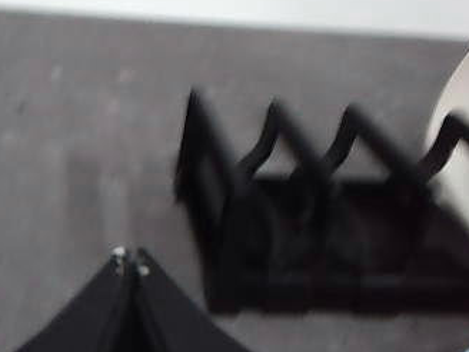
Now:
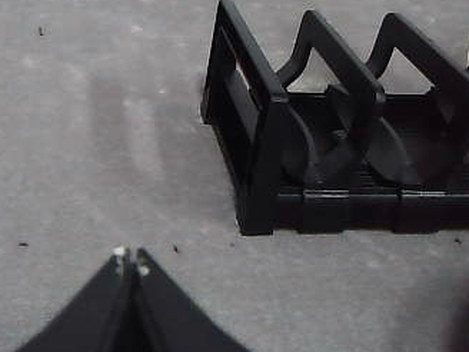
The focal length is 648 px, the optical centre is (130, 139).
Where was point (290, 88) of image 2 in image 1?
[257, 173]
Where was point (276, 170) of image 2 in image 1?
[241, 254]
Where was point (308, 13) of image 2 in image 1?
[274, 101]
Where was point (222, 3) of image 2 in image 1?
[194, 87]
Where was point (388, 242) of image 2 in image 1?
[349, 325]
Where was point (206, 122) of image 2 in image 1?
[178, 201]
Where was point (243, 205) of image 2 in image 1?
[211, 284]
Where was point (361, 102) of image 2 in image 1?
[321, 189]
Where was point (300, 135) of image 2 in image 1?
[266, 218]
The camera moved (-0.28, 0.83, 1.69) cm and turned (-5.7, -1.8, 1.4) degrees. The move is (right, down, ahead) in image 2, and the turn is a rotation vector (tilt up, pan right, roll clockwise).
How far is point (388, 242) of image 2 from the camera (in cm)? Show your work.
In image 1: (349, 325)
Lens distortion: small
With the camera's turn undone = (349, 325) rotated by (5.7, 1.8, -1.4) degrees = (370, 253)
Disparity in x = 370 - 388 = -18 px
Pixels from centre = 370 - 130 = 240 px
Depth = (focal length * move right - pixels from centre * move ahead) / disparity = (648 * (-0.28) - 240 * 1.69) / (-18) = (-181.44 - 405.6) / (-18) = -587.04 / (-18) = 32.6 cm
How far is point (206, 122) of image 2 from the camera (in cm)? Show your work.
In image 1: (178, 201)
Lens distortion: small
With the camera's turn undone = (178, 201) rotated by (5.7, 1.8, -1.4) degrees = (199, 135)
Disparity in y = 135 - 122 = 13 px
Pixels from centre = 135 - 139 = -4 px
Depth = (focal length * move down - pixels from centre * move ahead) / disparity = (648 * 0.83 - (-4) * 1.69) / 13 = (537.84 - (-6.76)) / 13 = 544.6 / 13 = 41.9 cm
